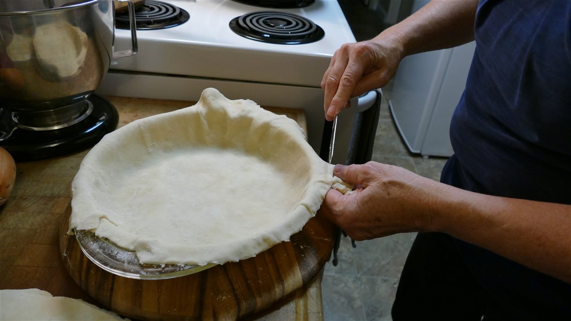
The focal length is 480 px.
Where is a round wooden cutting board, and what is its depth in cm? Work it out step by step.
Position in the image: (208, 283)
Edges: (84, 290), (326, 260)
Size in pixels = sqrt((326 - 84)^2 + (290 - 260)^2) = 244 px
Real size: about 26.4 cm
Depth = focal length * real size / size in pixels = 480 * 26.4 / 244 = 51.9 cm
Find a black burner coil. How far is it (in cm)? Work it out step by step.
Position in the image: (277, 27)
Edges: (230, 23), (324, 33)
Size in pixels = sqrt((324 - 230)^2 + (33 - 23)^2) = 95 px
Real size: about 18.1 cm
Depth = focal length * real size / size in pixels = 480 * 18.1 / 95 = 91.5 cm
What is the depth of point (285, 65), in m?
0.84
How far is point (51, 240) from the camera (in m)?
0.59
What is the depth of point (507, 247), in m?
0.52
